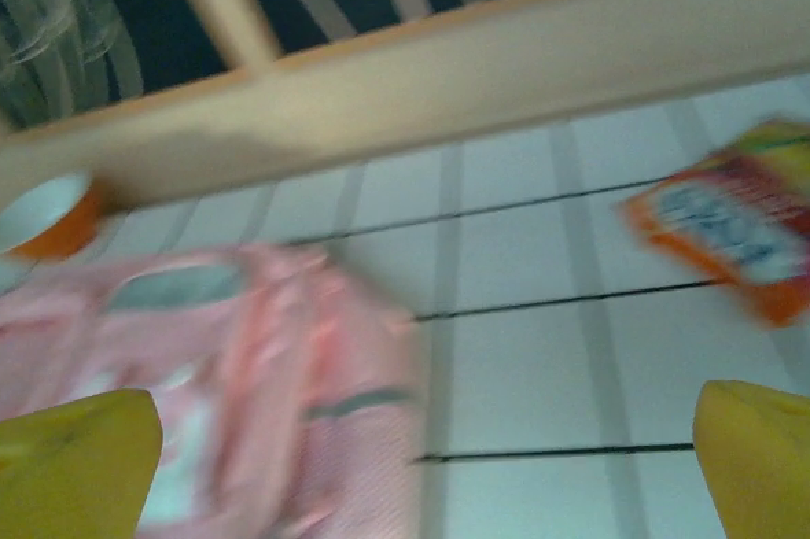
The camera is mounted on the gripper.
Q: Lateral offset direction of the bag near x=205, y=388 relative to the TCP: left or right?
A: left
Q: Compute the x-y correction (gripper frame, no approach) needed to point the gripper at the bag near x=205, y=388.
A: 11.6 cm left; 14.6 cm down
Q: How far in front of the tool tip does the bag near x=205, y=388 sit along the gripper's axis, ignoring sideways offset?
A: approximately 15.6 cm
